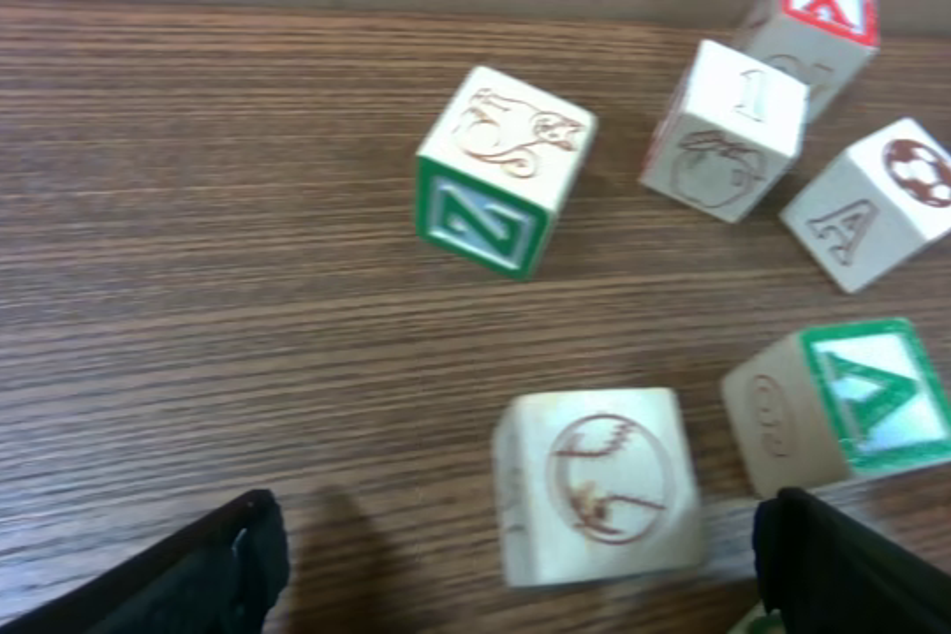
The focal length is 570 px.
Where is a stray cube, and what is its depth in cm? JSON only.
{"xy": [592, 465], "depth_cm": 9.6}
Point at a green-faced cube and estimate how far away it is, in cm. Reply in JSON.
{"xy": [502, 152], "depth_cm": 11.9}
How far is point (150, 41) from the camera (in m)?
0.152
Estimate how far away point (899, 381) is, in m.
0.114
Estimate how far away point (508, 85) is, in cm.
12.7
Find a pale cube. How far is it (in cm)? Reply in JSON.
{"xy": [812, 36], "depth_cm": 16.3}
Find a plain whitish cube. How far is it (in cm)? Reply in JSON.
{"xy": [893, 194], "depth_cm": 13.9}
